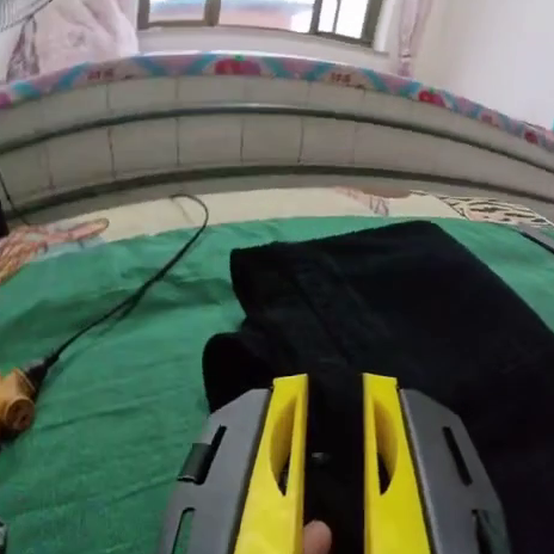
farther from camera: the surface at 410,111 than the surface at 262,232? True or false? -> True
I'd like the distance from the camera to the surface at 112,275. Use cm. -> 46.4 centimeters
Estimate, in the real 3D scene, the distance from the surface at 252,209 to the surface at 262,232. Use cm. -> 14.8 centimeters
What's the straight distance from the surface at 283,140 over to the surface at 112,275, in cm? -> 100.0 centimeters
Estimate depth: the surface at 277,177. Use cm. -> 136.4 centimeters
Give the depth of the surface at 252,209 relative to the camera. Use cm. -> 71.6 centimeters
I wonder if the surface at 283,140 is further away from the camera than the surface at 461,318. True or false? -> True
